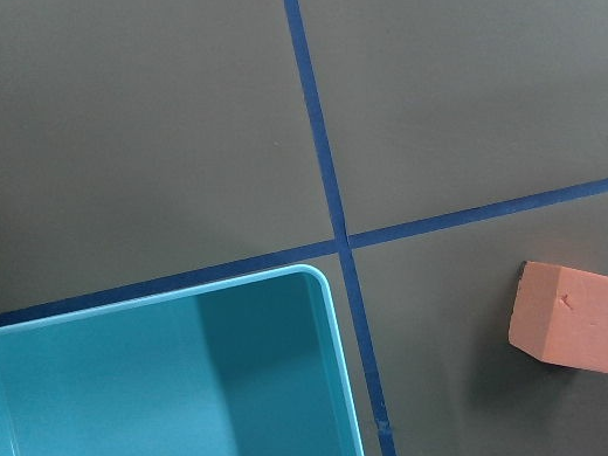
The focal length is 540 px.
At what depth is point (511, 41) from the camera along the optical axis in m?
0.38

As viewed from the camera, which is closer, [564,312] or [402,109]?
[564,312]

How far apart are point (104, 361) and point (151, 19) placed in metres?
0.24

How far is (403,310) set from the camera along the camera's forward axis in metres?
0.39

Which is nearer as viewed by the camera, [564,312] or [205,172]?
[564,312]

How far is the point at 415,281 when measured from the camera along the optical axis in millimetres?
386

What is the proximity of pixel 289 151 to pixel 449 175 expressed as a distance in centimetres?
11.5

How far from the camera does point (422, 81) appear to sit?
38.4cm

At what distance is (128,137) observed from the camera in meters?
0.38

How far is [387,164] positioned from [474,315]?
0.412 ft

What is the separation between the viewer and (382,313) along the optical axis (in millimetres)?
386

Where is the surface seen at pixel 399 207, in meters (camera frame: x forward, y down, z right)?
(0.385, -0.015, 0.068)

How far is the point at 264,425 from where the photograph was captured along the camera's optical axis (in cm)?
38.3

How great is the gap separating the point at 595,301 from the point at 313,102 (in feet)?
0.74

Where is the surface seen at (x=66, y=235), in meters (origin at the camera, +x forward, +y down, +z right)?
(0.380, 0.005, -0.163)

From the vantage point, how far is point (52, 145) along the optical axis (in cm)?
37.9

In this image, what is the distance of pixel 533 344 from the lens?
13.53 inches

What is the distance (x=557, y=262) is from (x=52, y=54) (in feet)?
1.26

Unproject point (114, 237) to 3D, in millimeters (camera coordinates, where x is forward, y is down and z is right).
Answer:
(381, 7, -130)

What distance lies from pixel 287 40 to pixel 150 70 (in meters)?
0.10
